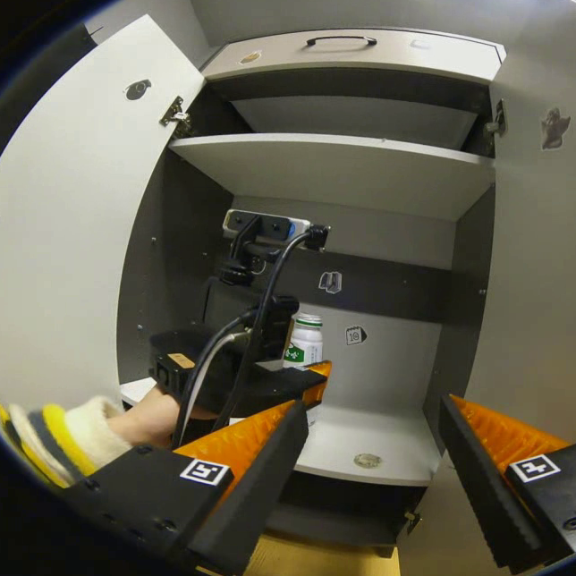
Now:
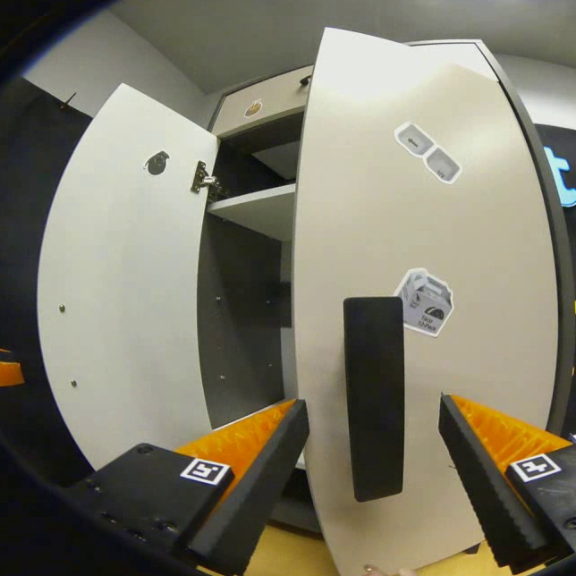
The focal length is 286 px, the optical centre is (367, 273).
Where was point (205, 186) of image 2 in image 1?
[174, 121]
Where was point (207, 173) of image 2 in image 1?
[182, 109]
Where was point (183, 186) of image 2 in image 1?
[154, 117]
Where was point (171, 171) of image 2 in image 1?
[147, 99]
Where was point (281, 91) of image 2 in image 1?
[283, 47]
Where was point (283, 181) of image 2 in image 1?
[253, 136]
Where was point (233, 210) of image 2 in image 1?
[194, 150]
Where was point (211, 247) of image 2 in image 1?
[161, 183]
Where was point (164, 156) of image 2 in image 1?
[146, 83]
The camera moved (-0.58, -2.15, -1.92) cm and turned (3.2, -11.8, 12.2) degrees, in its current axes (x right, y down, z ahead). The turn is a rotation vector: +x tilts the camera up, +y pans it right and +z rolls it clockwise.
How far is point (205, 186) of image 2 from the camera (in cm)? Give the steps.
Match in image 1: (174, 121)
Lens distortion: too large to triangulate
Depth by eye ≈ 40.1 cm
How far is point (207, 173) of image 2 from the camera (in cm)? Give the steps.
Match in image 1: (182, 109)
Lens distortion: too large to triangulate
Depth by eye ≈ 40.4 cm
